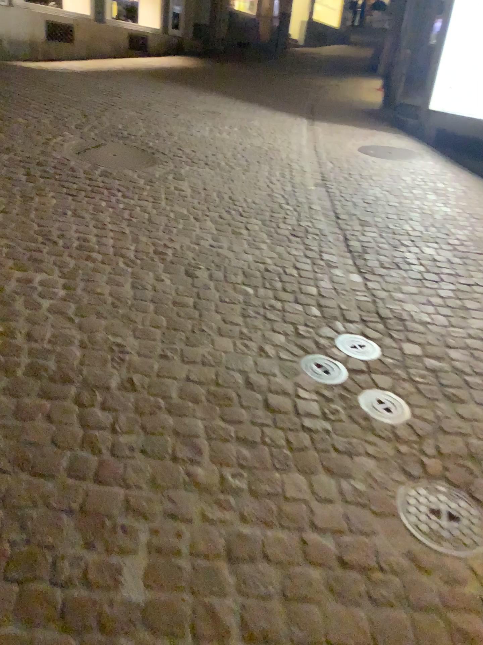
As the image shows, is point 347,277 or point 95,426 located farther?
point 347,277

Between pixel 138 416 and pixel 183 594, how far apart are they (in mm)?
644

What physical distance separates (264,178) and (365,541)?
345cm

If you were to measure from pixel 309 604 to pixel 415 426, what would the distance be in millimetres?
904

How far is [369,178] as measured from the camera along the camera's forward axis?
5.00 m

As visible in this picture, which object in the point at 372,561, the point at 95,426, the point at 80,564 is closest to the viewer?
the point at 80,564

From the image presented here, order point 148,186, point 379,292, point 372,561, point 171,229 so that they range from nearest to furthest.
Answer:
point 372,561 < point 379,292 < point 171,229 < point 148,186

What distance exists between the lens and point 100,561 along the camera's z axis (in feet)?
4.39

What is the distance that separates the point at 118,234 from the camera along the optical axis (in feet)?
9.82

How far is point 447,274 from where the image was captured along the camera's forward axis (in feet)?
10.8

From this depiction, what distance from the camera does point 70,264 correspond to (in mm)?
2592

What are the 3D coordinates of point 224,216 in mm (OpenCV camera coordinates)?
(-111, -657, 3561)

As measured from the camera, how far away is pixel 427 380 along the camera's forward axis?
7.54ft

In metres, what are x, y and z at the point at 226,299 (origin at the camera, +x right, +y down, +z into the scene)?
(-0.07, -0.08, 2.59)

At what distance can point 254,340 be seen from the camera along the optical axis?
2.33m

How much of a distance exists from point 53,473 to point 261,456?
0.64 meters

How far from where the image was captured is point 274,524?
1.53 m

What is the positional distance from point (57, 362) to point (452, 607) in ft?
4.80

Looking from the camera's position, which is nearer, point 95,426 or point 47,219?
point 95,426

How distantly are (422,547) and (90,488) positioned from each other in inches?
38.3

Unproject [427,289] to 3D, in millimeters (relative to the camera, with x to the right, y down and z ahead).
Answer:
(1076, -148, 3074)

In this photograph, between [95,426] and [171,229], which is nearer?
[95,426]

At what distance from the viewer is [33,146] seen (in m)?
4.09
